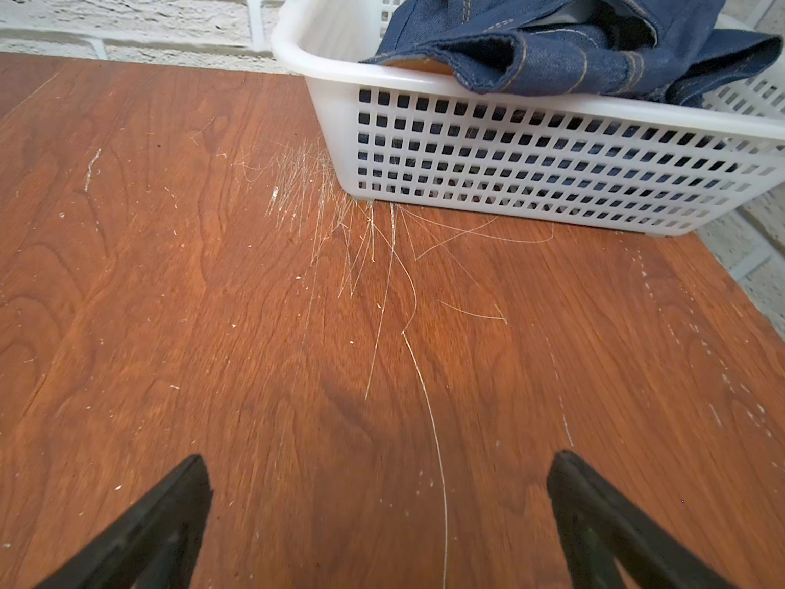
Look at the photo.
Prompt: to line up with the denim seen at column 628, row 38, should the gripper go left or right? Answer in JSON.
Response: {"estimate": "right"}

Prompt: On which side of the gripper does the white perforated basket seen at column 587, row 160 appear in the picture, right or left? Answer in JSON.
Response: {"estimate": "right"}

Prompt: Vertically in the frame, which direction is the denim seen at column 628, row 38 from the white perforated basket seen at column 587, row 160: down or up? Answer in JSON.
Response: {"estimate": "up"}

